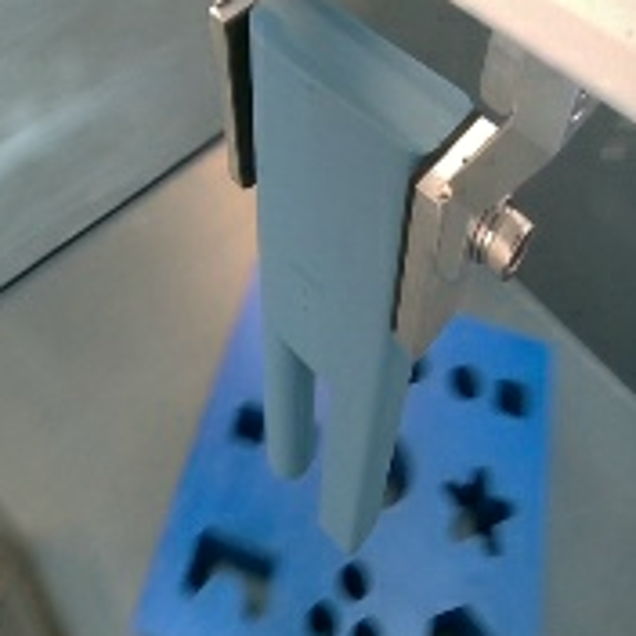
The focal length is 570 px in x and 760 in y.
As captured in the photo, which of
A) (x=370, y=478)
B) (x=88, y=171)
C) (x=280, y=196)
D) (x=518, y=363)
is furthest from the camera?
(x=88, y=171)

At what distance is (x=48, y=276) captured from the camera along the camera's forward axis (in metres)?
0.497

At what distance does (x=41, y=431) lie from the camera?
0.430 metres

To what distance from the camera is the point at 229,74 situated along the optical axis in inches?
5.30

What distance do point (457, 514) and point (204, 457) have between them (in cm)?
18.0

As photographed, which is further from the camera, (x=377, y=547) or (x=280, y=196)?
(x=377, y=547)

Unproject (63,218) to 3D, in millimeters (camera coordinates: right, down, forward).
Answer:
(-231, -68, 509)

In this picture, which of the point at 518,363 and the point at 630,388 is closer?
the point at 518,363

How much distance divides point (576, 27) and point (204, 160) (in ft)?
1.719

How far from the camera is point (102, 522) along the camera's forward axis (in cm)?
40.0

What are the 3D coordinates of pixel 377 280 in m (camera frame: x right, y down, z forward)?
(0.014, -0.006, 0.130)

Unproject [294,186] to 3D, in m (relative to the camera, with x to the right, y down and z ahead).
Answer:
(-0.006, -0.024, 0.137)

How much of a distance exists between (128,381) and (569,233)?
36.9 cm

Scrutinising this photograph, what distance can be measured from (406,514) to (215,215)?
28.8 cm

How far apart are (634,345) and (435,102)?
0.407 m

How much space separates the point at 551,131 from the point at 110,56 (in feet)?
1.692

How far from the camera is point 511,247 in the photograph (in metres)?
0.108

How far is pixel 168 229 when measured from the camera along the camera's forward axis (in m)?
0.525

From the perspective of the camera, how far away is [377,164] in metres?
0.114

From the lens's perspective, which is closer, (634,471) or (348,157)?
(348,157)

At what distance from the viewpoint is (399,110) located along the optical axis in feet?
0.364

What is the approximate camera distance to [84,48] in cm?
51.3

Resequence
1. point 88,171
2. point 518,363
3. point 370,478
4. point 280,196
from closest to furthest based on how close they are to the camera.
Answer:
point 280,196 → point 370,478 → point 518,363 → point 88,171
